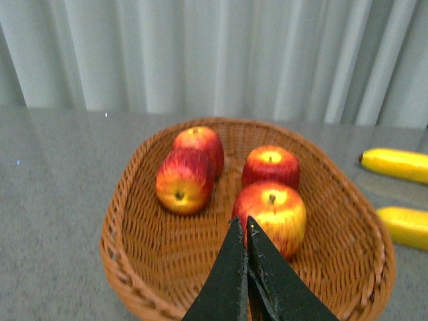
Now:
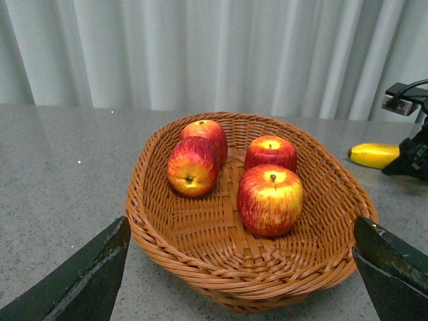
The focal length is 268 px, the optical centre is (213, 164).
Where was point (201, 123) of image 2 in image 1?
[195, 132]
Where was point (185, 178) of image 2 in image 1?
[175, 194]
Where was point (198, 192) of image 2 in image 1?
[189, 209]
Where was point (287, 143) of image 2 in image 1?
[289, 155]
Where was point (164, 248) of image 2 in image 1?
[140, 291]
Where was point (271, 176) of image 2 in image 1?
[270, 196]
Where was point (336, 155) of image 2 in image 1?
[343, 165]
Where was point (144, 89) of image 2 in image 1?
[139, 90]
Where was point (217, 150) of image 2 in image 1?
[211, 162]
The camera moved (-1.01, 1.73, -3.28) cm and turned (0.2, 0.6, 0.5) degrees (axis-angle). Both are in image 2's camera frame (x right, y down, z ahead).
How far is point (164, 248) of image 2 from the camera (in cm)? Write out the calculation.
In image 1: (140, 291)
Lens distortion: small
With the camera's turn undone = (140, 291) rotated by (-0.2, -0.6, -0.5) degrees = (138, 293)
Parallax in y = 293 − 248 = 45 px
Pixels from centre = 293 − 164 = 129 px
Depth = (focal length × move down − pixels from centre × move ahead) / parallax = (268 × 1.73 − 129 × (-3.28)) / 45 = (463.64 − (-423.12)) / 45 = 886.76 / 45 = 19.7 cm
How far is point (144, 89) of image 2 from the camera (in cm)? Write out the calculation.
In image 1: (139, 90)
Lens distortion: small
With the camera's turn undone = (139, 90) rotated by (-0.2, -0.6, -0.5) degrees = (135, 91)
Parallax in x = 135 − 144 = -9 px, too small to triangulate
Depth by eye ≈ 66.8 cm
